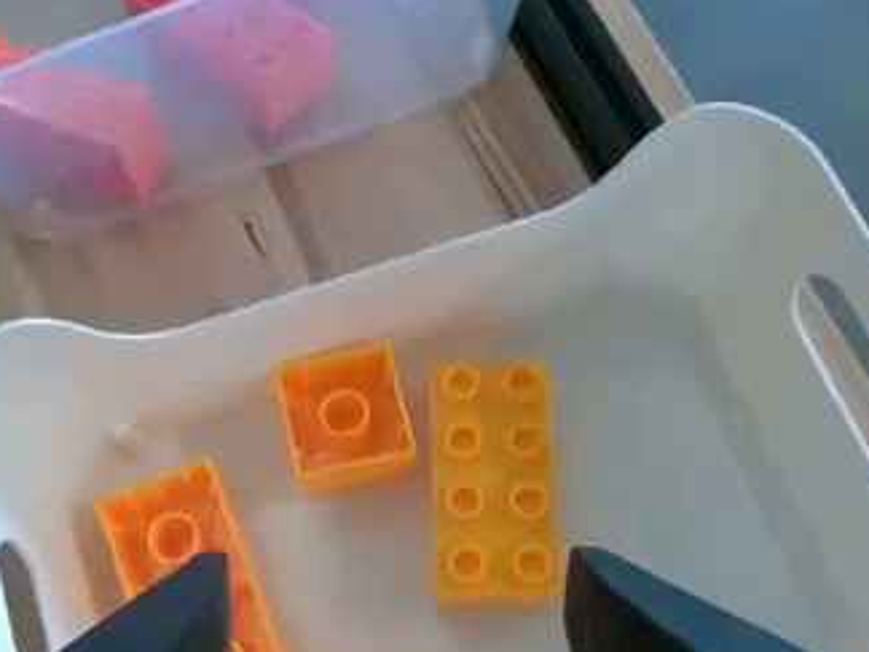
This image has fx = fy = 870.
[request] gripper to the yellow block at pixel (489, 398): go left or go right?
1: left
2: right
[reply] 2
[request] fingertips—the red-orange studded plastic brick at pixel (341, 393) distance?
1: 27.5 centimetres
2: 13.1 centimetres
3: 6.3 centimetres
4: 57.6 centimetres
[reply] 2
